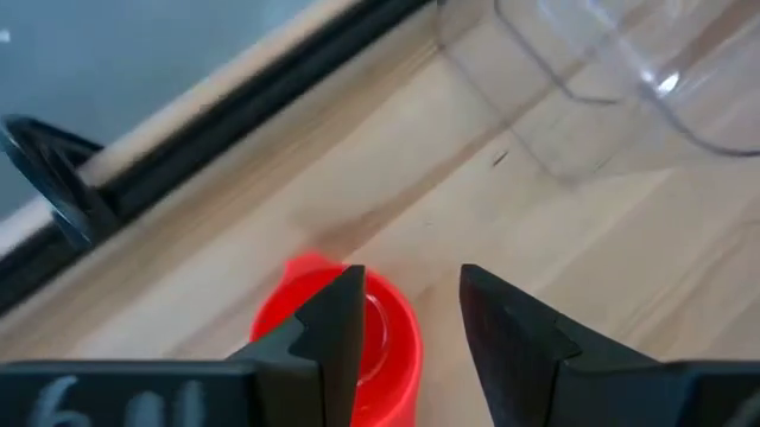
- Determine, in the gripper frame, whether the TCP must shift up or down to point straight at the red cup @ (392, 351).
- down
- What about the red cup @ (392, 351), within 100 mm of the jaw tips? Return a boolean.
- true
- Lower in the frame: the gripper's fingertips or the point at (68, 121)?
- the gripper's fingertips
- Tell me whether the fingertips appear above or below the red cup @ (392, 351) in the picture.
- above
